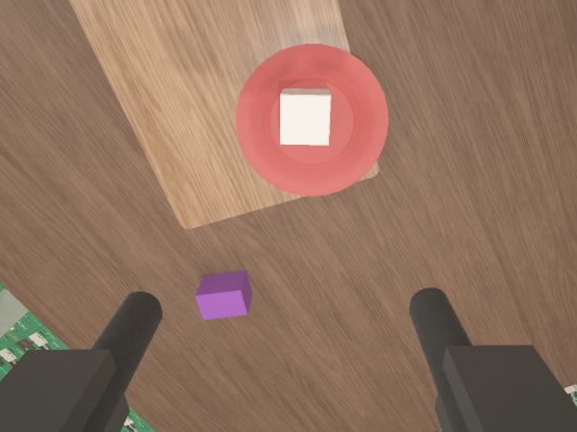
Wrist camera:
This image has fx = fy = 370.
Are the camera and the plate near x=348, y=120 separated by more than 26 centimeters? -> Yep
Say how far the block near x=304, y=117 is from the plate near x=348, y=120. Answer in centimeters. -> My estimate is 7.4 centimeters.
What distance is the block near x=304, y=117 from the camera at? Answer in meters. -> I'd estimate 0.383 meters.
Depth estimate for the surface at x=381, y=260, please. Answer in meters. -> 0.518 meters from the camera.
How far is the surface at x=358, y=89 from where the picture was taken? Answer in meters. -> It's about 0.410 meters away.
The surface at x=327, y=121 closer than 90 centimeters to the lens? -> Yep
